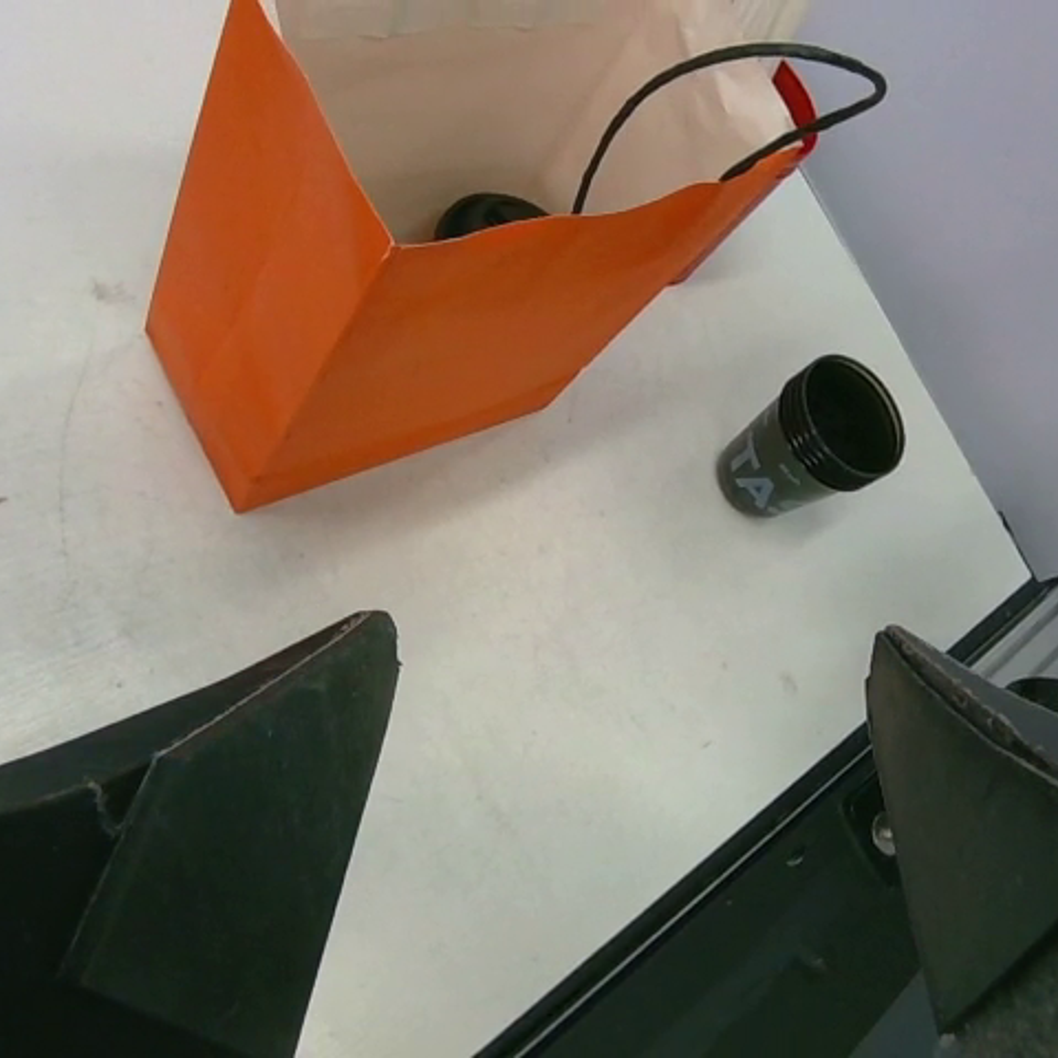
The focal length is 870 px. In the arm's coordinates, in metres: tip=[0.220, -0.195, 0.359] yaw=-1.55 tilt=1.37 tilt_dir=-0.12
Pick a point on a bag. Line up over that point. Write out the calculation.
Bag: at (331, 342)
Going straight down, the gripper lands at: (269, 829)
Offset right in the image ≈ -0.041 m, ignoring height (the point only appears right of the landing spot because of the viewpoint)
Offset up in the image ≈ 0.138 m
Image right, in the arm's axes = (cos(yaw), sin(yaw)) = (cos(-1.55), sin(-1.55)) = (0.021, -1.000)
Image up, in the arm's axes = (-sin(yaw), cos(yaw)) = (1.000, 0.021)
Move = offset right · image right + offset up · image up = -0.041 · (0.021, -1.000) + 0.138 · (1.000, 0.021) = (0.137, 0.044) m
Goal = tip + move = (0.220, -0.195) + (0.137, 0.044) = (0.357, -0.151) m
Distance to move = √(0.137² + 0.044²) = 0.144 m
Lined up before moving (within 0.02 m)? 0.144 ≥ 0.02, so no
